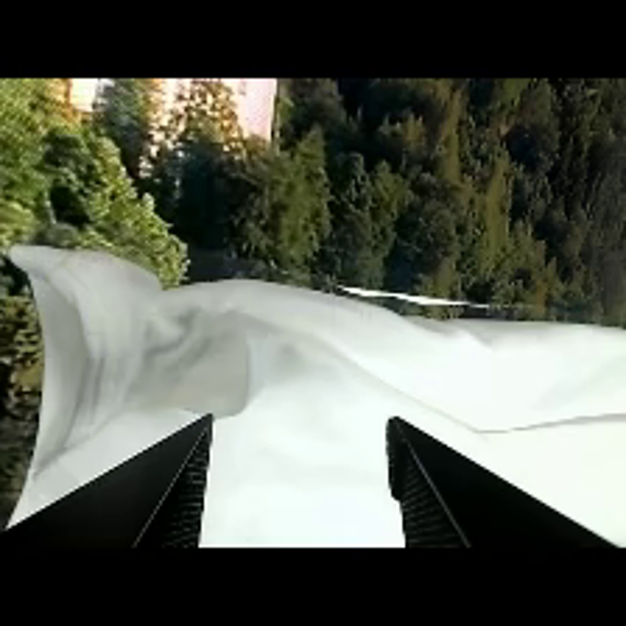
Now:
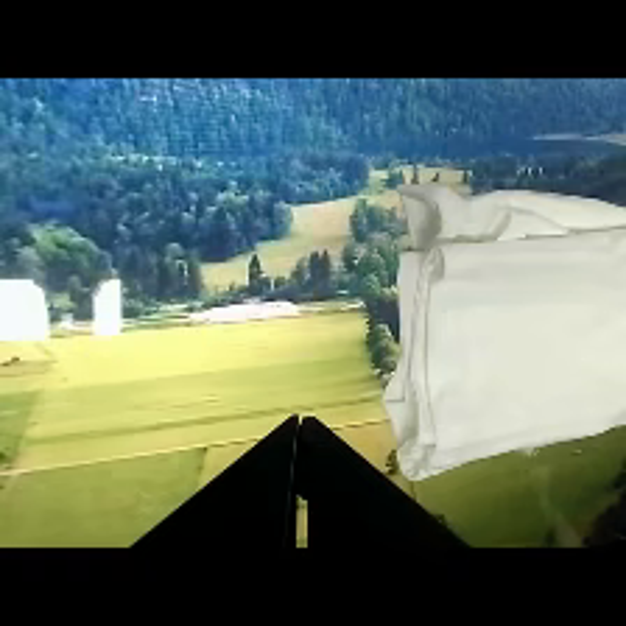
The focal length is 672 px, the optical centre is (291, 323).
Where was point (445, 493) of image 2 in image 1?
out of view
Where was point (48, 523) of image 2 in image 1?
out of view
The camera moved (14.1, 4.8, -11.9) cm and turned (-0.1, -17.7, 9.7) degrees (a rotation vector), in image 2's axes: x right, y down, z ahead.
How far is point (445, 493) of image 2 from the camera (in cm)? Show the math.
In image 1: out of view, so can't triangulate
Depth by eye ≈ 49.4 cm
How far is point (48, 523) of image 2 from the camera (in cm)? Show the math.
In image 1: out of view, so can't triangulate
Depth by eye ≈ 41.7 cm
